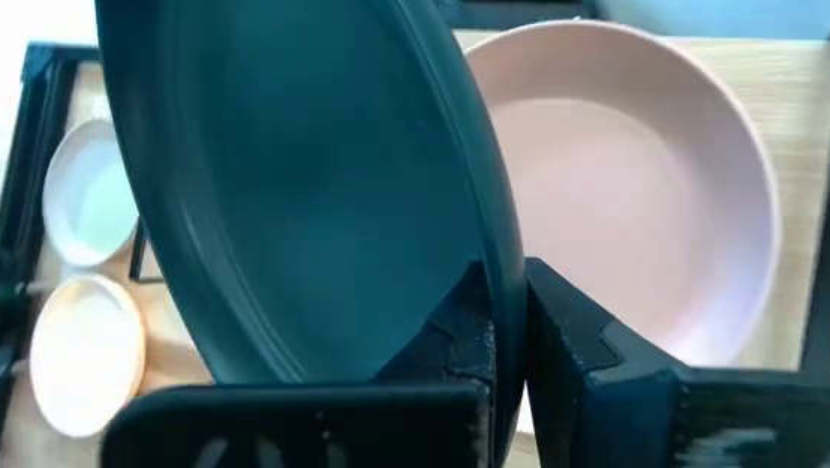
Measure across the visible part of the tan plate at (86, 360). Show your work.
True span ≈ 19.2 cm
Edge pixels: (86, 276), (86, 435)
Apparent span = 435 − 276 = 159 px
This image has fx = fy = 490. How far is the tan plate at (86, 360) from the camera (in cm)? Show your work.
Distance from the camera = focal length × true span / apparent span = 490 × 19.2 / 159 = 59.2 cm
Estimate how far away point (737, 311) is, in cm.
20.7
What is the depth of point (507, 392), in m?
0.082
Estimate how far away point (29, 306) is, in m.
0.655
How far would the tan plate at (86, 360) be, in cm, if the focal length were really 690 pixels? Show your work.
Distance from the camera = focal length × true span / apparent span = 690 × 19.2 / 159 = 83.3 cm
